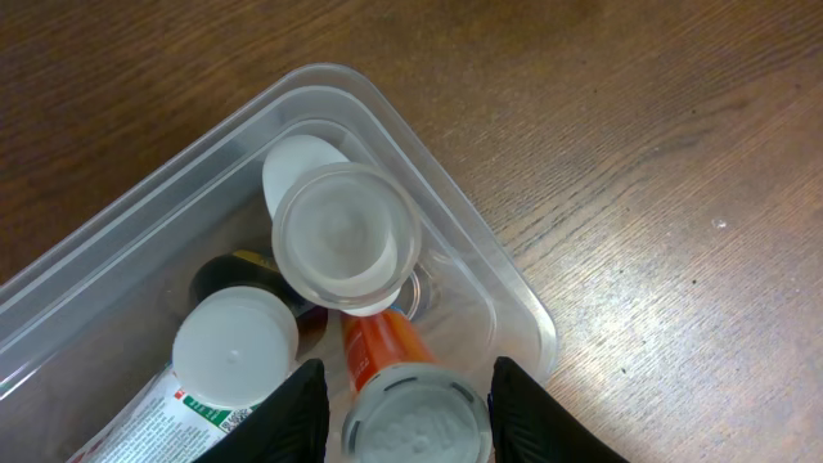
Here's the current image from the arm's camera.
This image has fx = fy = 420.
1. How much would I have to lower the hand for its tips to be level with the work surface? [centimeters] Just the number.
13.8
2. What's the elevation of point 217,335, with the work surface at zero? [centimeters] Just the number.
11.7
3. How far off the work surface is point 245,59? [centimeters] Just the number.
0.0
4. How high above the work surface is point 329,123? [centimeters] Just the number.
9.5
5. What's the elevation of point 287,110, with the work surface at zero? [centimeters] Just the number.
9.9
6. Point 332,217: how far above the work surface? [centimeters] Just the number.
12.4
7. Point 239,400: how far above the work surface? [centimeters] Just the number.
11.8
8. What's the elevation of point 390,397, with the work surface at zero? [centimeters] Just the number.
15.3
